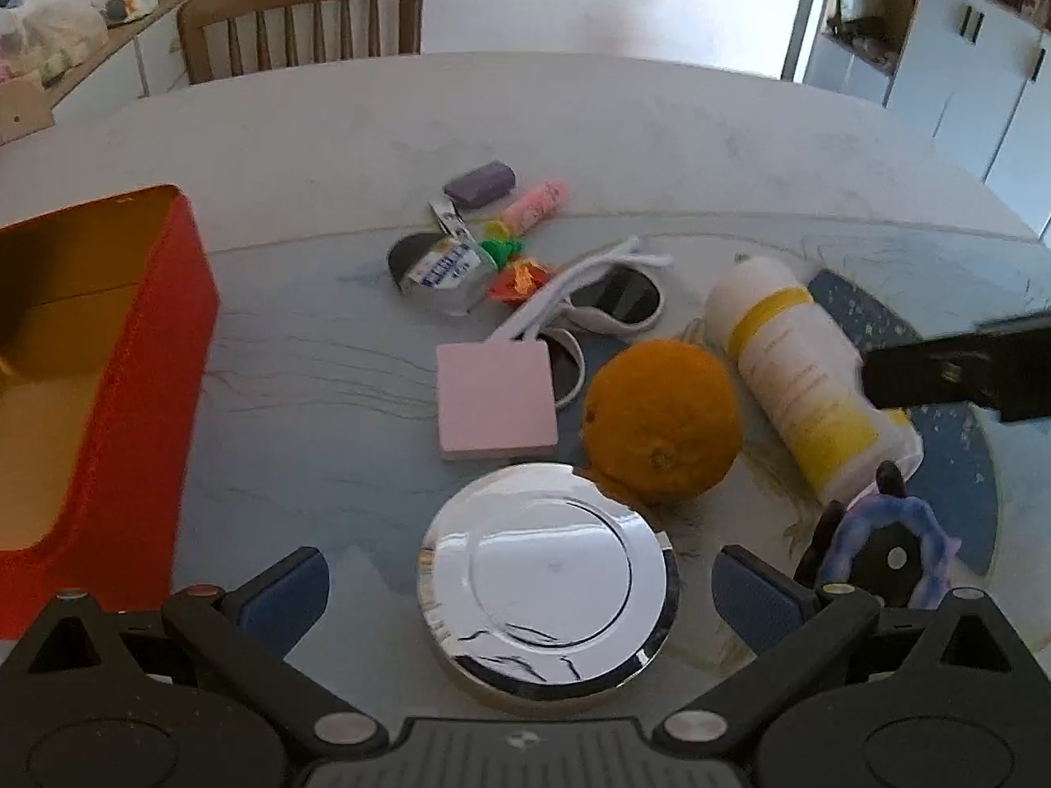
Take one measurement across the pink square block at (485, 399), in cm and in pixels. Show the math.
True size ~ 4.1 cm
Endpoints: (438, 403), (553, 395)
Apparent size = sqrt((553 - 438)**2 + (403 - 395)**2) = 115 px
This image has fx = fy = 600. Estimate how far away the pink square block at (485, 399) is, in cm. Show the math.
Depth = focal length * true size / apparent size = 600 * 4.1 / 115 = 21.4 cm
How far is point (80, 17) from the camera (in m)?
0.474
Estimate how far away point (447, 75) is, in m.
0.454
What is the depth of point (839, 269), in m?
0.312
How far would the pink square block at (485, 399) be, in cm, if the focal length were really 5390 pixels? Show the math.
Depth = focal length * true size / apparent size = 5390 * 4.1 / 115 = 192.2 cm
